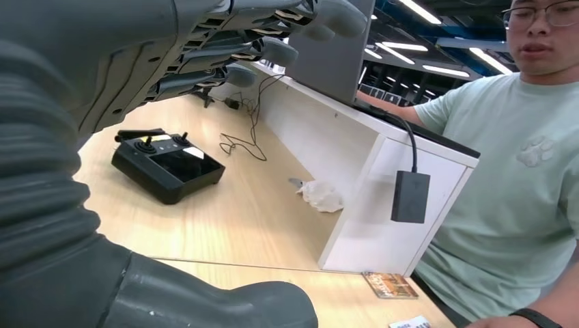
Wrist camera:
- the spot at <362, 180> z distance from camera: 44cm
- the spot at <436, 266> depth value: 69cm
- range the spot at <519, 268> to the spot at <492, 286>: 7cm
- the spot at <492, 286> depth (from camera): 64cm
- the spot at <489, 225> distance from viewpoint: 64cm
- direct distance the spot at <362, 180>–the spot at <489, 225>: 39cm
